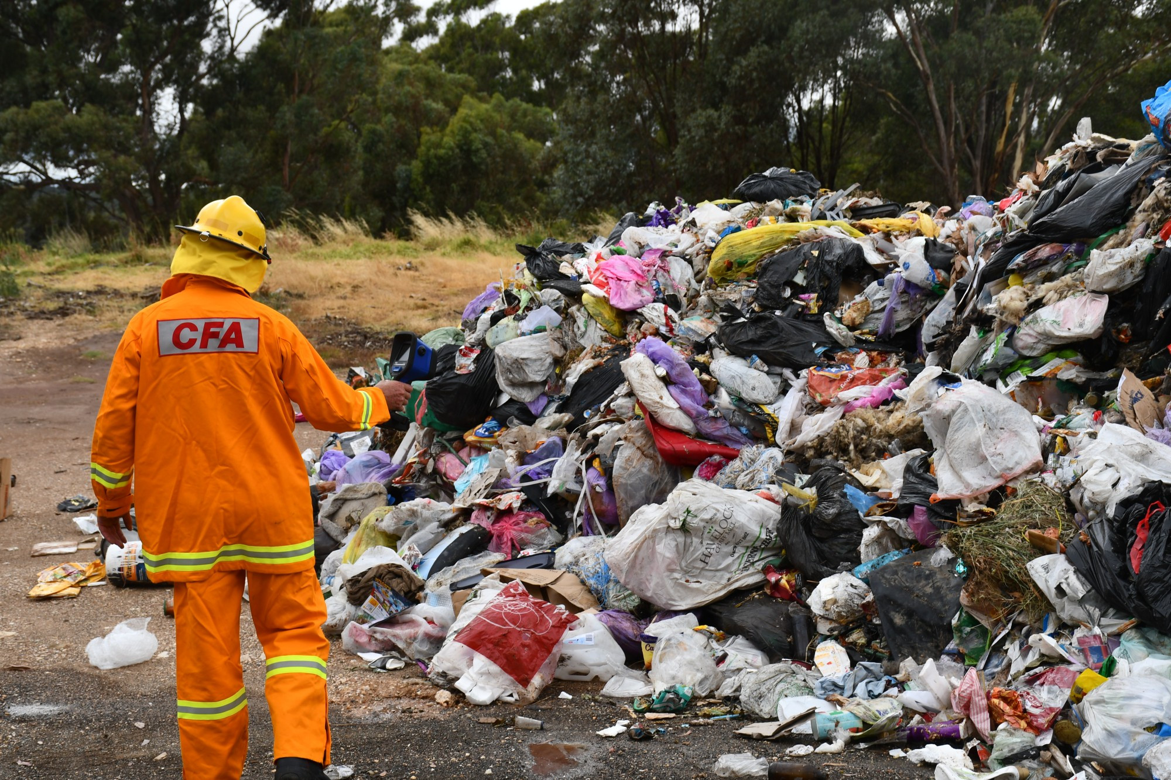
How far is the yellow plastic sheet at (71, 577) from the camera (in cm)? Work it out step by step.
Edges: (28, 596), (104, 564)
Real size ≈ 39.3 cm
Size in the image = √((104 - 28)² + (596 - 564)²) = 82 px
Focal length ≈ 1890 px
Depth = focal length × real size / size in the image = 1890 × 39.3 / 82 = 905.8 cm
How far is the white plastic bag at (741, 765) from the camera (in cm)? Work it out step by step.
Edges: (714, 765), (768, 764)
Real size ≈ 14.7 cm
Size in the image = √((768 - 714)² + (765 - 764)²) = 54 px
Depth = focal length × real size / size in the image = 1890 × 14.7 / 54 = 514.5 cm
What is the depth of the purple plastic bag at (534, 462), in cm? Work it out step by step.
Edges: (558, 437), (519, 483)
Real size ≈ 29.7 cm
Size in the image = √((558 - 519)² + (483 - 437)²) = 60 px
Depth = focal length × real size / size in the image = 1890 × 29.7 / 60 = 935.5 cm
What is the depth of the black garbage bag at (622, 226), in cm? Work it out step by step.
Edges: (604, 245), (640, 217)
Real size ≈ 33.0 cm
Size in the image = √((640 - 604)² + (245 - 217)²) = 46 px
Depth = focal length × real size / size in the image = 1890 × 33.0 / 46 = 1355.9 cm
